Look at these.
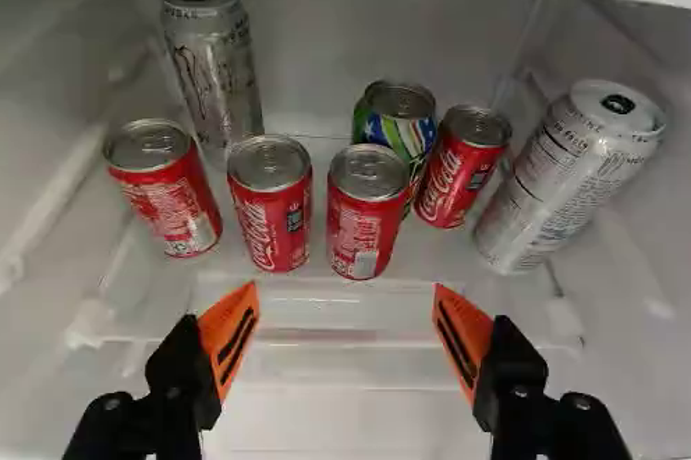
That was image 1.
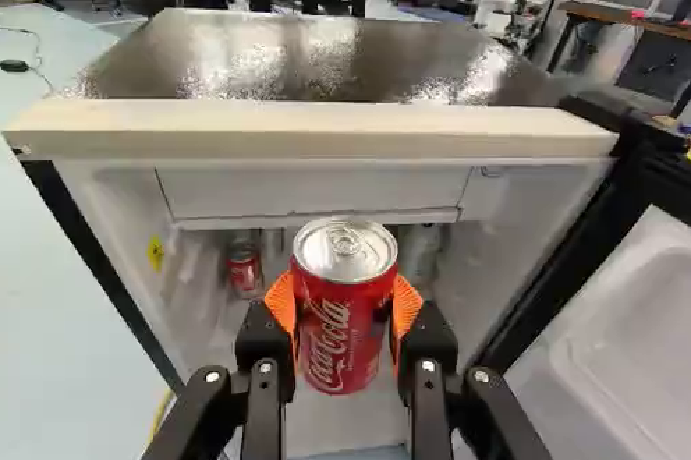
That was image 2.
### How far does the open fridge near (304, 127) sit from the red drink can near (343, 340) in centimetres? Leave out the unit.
15.1

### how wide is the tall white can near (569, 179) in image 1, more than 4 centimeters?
Yep.

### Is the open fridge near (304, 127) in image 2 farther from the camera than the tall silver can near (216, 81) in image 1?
Nope.

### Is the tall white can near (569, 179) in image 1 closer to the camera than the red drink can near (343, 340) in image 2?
Nope.

